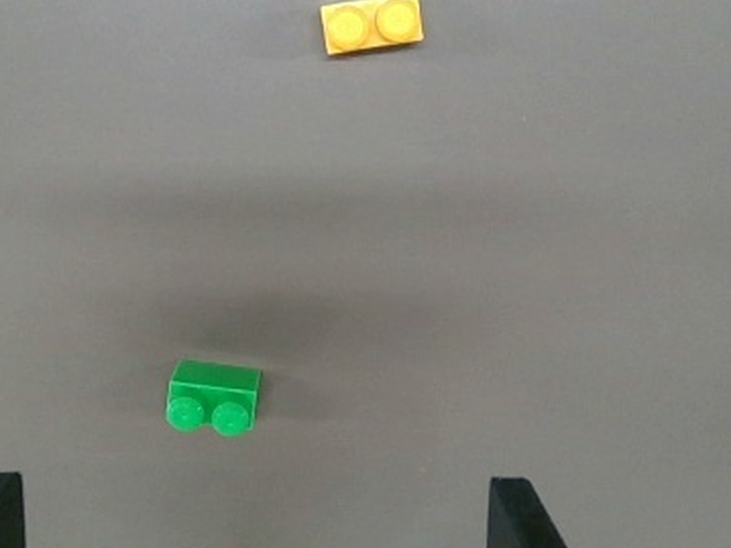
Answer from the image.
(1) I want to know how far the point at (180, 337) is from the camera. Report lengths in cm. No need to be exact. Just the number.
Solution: 57
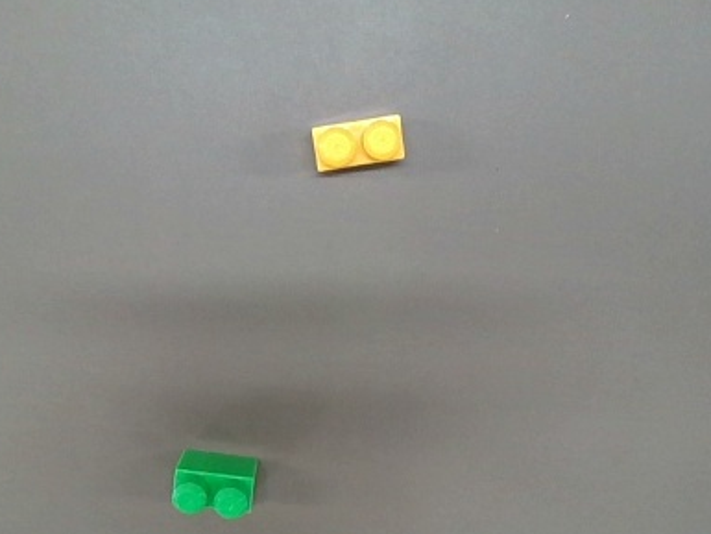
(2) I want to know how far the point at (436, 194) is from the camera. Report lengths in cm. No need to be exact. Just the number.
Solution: 54
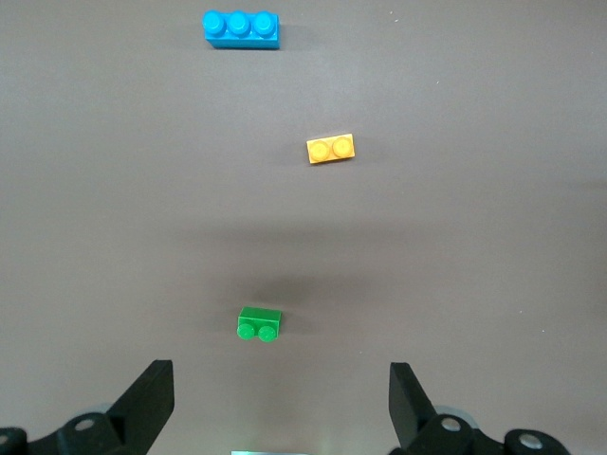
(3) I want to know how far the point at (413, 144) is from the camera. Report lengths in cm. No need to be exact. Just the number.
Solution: 52
